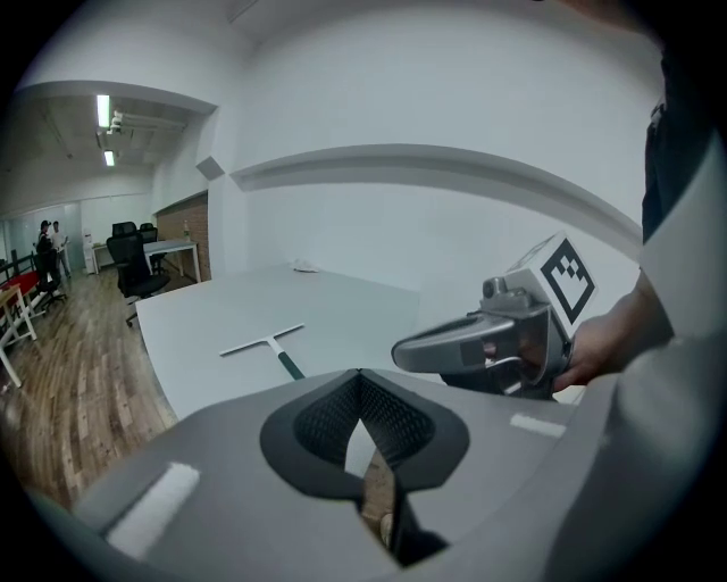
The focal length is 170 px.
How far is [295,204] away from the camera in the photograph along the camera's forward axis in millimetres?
1118

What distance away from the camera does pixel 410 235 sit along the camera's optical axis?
35.60 inches

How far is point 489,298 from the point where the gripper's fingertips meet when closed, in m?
0.14

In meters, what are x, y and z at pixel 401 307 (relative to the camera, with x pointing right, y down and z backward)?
(0.179, 0.080, -0.732)

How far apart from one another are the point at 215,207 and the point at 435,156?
1.82 m

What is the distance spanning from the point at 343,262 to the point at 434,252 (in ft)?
1.83

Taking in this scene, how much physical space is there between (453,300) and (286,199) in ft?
4.33

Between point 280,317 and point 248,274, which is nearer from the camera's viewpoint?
point 280,317

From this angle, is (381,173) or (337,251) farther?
(337,251)

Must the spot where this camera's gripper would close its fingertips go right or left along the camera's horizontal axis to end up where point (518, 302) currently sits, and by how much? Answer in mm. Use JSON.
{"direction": "right", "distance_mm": 127}

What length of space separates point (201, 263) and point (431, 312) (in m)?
2.97

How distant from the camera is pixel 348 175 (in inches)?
36.74

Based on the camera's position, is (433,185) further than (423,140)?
Yes

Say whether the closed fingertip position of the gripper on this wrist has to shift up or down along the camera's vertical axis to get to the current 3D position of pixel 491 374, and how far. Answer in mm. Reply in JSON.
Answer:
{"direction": "down", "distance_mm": 21}

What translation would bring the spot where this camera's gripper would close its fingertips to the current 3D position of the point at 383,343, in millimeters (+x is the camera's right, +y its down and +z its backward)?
(58, 104, -369)

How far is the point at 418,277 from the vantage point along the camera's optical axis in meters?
0.95

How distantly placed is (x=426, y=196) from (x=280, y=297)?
2.888 feet

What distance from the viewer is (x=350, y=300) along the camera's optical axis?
29.40 inches

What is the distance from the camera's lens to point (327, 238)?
109.7 cm

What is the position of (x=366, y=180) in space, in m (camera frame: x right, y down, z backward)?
(0.035, -0.635, -0.903)

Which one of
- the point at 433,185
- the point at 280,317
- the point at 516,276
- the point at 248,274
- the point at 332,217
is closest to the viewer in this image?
the point at 516,276

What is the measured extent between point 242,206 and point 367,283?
1.39 meters

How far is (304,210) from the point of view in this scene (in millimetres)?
1105

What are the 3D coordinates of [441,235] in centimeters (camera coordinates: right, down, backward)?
(43.0, -28.3, -84.3)

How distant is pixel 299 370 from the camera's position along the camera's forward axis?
1.082 ft

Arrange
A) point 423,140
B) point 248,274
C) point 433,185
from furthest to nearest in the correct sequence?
point 248,274 > point 433,185 > point 423,140

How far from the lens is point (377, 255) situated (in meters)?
1.00
